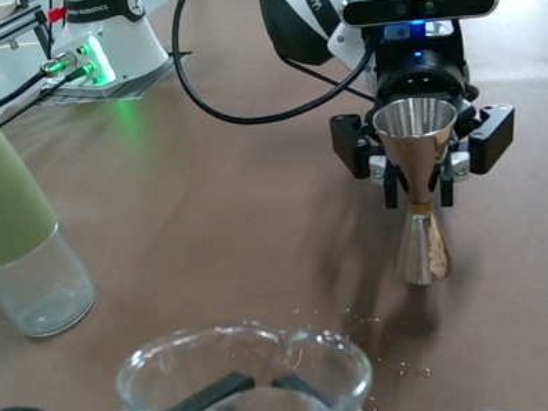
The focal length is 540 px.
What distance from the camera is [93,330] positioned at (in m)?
0.462

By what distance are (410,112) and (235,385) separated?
253 mm

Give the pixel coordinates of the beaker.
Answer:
(246, 407)

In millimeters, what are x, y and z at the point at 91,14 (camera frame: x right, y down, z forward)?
(-289, -305, 858)

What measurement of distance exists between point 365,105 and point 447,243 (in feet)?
0.948

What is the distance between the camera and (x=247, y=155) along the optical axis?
650 millimetres

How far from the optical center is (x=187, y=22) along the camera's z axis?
118.8 centimetres

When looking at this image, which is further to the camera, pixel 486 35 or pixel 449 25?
pixel 486 35

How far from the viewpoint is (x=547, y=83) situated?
2.091ft

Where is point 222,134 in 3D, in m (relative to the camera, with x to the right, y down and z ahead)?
(-0.066, -0.094, 0.708)

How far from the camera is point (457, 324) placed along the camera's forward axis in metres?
0.383

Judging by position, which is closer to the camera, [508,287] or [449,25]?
[449,25]

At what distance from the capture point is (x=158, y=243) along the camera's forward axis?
543 millimetres

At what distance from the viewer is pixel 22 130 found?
0.866 metres

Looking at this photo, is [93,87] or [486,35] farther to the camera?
[93,87]

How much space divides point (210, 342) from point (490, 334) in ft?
0.874

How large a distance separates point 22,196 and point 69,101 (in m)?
0.564

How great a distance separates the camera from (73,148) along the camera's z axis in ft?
2.515
